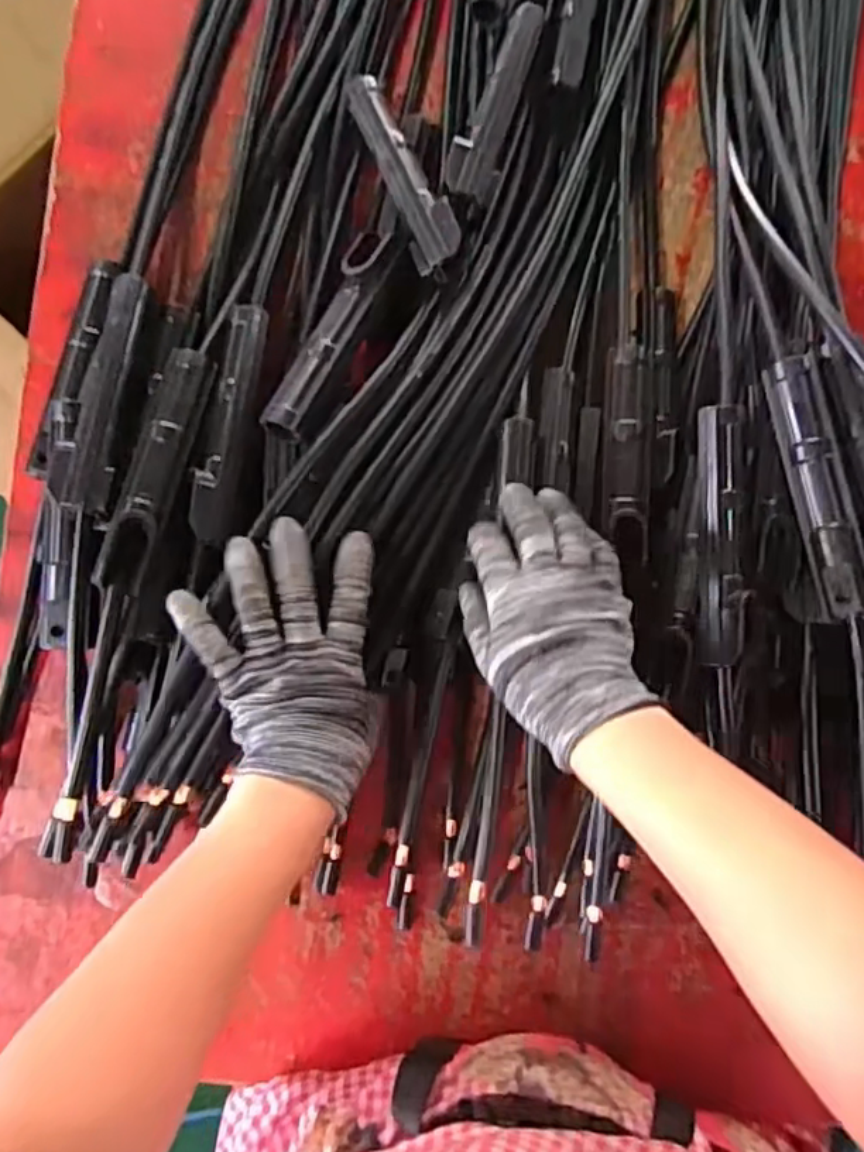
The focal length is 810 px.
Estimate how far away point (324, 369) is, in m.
0.50
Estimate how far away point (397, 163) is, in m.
0.52
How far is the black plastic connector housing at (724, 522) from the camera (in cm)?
48.9
